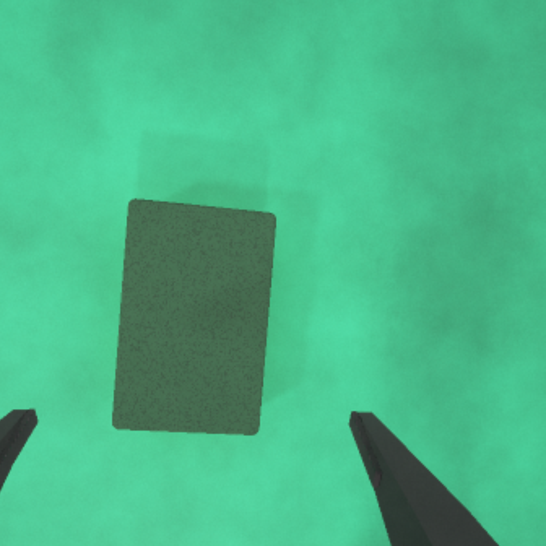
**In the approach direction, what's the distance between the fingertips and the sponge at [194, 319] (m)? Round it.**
0.06 m or so.

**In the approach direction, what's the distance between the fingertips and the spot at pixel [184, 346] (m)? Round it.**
0.06 m or so.

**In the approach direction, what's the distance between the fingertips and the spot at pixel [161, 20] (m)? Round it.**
0.16 m or so.

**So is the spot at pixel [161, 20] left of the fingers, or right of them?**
Looks like left.

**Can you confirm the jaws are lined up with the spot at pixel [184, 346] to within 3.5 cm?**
yes

